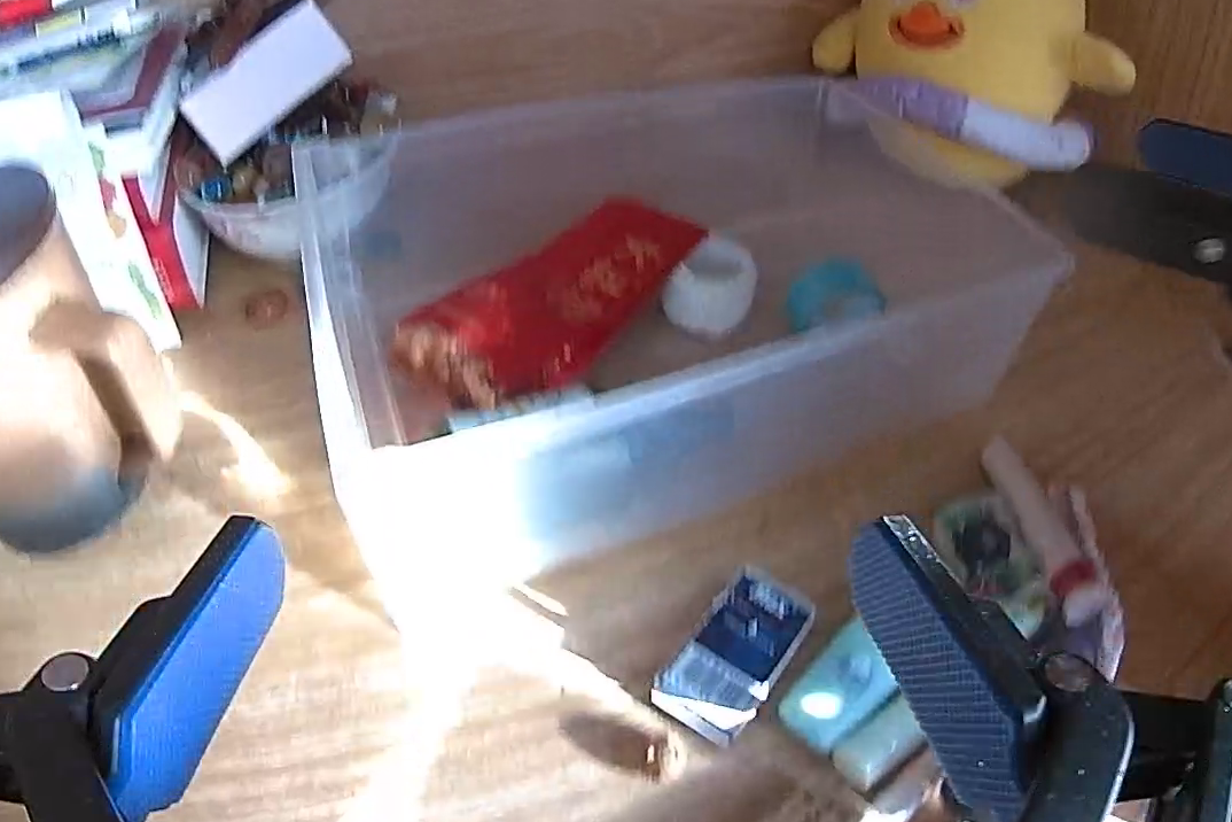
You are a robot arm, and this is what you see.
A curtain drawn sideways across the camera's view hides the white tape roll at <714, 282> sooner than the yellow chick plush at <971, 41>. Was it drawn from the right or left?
Left

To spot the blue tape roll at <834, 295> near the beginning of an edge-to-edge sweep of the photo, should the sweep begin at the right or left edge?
Right

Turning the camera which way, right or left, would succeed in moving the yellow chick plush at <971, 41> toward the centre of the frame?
Right

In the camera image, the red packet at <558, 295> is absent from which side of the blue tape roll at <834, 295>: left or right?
Right

